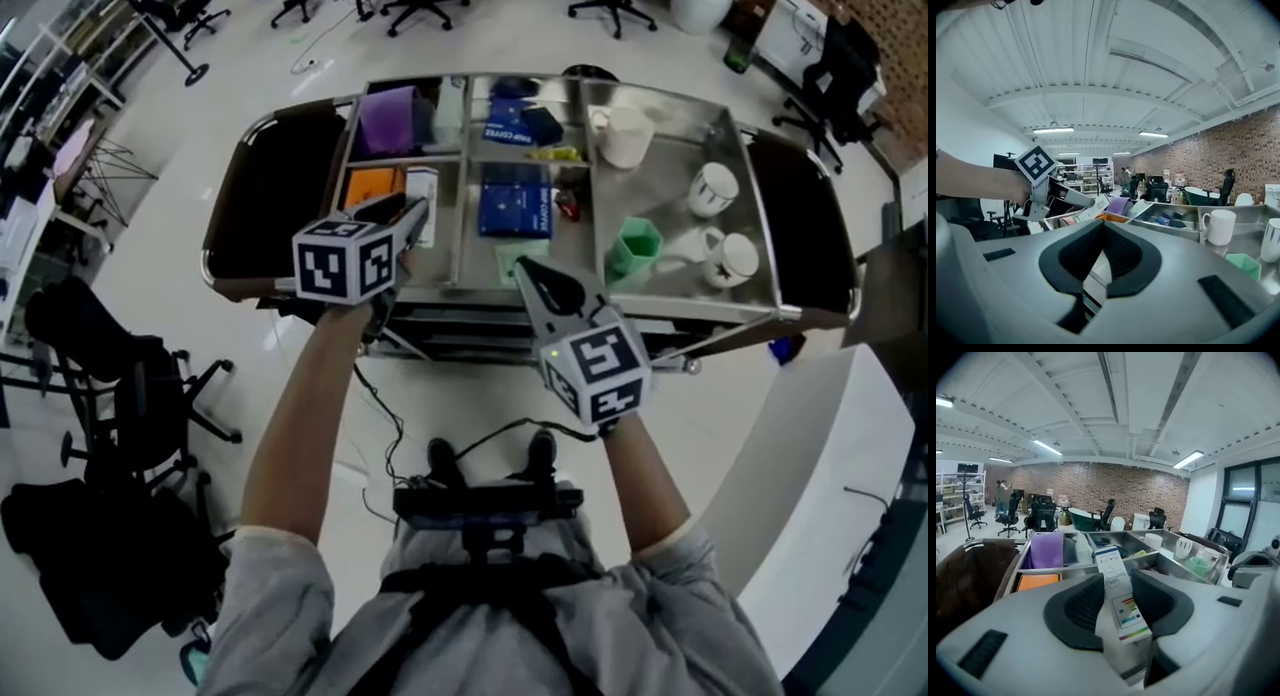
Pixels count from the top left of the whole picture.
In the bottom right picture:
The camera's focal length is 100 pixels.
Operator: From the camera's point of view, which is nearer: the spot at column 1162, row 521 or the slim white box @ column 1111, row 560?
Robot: The slim white box @ column 1111, row 560.
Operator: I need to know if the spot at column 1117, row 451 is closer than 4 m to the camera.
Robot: Yep.
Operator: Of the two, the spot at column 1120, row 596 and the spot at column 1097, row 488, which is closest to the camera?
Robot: The spot at column 1120, row 596.
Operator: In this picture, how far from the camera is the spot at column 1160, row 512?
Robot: ~2.40 m.
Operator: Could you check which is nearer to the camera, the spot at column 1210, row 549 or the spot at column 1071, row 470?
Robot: The spot at column 1210, row 549.
